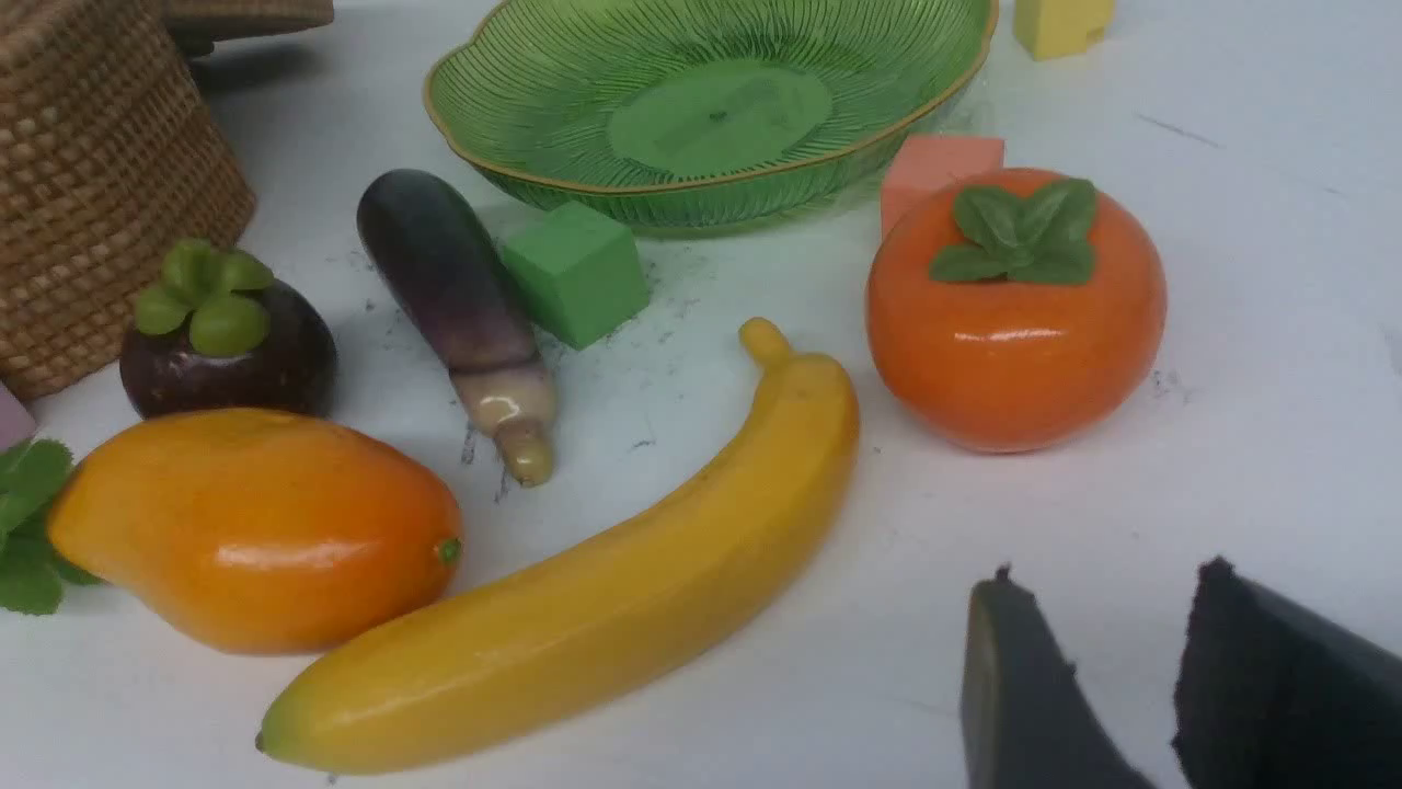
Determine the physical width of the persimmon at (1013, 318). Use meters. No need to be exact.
0.08 m
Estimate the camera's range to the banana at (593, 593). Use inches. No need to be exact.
It's 9 in away.
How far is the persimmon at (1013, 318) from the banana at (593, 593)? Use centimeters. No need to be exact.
13 cm or so.
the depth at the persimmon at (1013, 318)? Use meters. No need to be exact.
Around 0.26 m.
